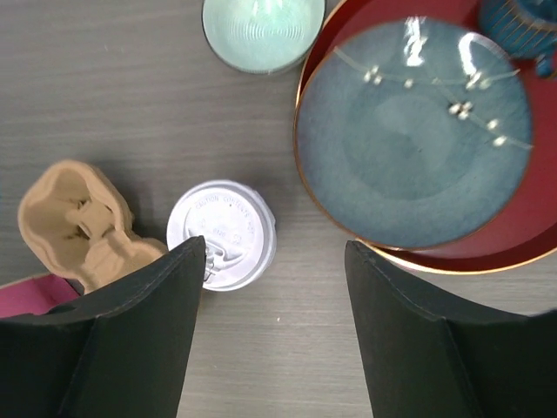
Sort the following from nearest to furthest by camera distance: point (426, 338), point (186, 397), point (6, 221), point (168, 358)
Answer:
point (426, 338) → point (168, 358) → point (186, 397) → point (6, 221)

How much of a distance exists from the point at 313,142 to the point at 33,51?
14.09 inches

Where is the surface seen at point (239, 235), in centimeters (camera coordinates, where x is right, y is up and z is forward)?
(-3.1, -2.1, 26.4)

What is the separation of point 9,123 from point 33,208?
0.151 metres

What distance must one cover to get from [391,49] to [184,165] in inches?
9.50

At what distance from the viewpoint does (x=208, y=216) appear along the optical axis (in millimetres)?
268

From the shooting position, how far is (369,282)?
0.366 feet

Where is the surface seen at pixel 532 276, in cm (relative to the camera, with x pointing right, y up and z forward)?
(24.6, -6.6, 32.8)

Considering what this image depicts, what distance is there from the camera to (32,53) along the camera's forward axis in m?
0.404

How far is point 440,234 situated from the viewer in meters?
0.310

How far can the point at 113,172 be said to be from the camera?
0.390 metres

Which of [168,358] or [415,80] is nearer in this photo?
[168,358]

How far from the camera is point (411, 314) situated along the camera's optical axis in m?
0.076

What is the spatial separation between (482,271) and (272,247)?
7.69 inches

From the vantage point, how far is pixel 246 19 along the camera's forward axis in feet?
1.059

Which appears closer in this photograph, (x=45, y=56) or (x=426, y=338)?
(x=426, y=338)

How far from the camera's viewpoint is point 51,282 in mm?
399

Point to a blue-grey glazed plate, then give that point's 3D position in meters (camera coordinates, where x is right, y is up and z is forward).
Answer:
(413, 131), at (0.129, 0.075, 0.328)
